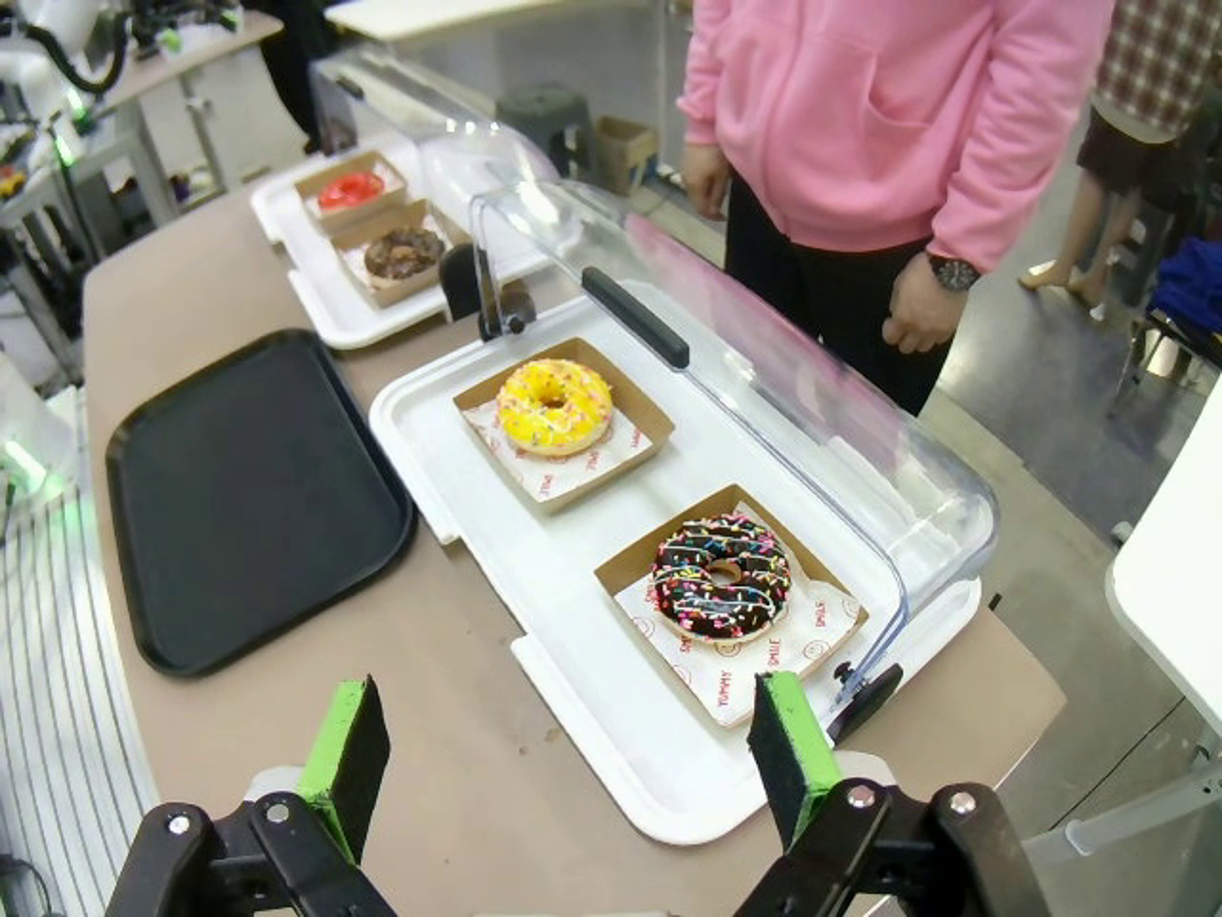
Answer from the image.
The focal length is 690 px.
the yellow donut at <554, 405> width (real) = 8.9 cm
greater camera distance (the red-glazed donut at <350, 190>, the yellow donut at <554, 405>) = The red-glazed donut
